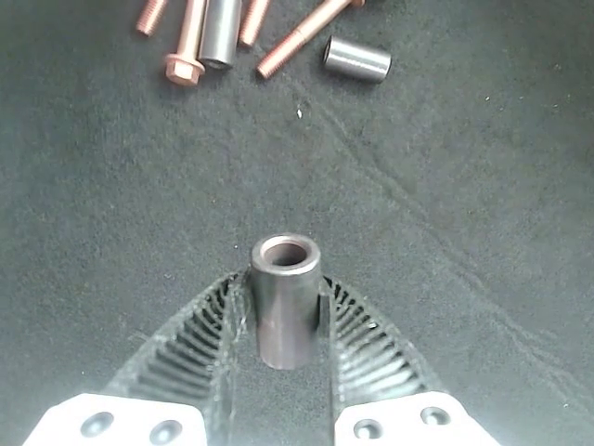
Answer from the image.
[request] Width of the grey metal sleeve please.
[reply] 1.9 centimetres.
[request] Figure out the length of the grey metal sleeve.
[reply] 4.1 centimetres.
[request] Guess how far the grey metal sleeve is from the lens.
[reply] 11.7 centimetres.
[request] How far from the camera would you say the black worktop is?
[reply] 26.9 centimetres.
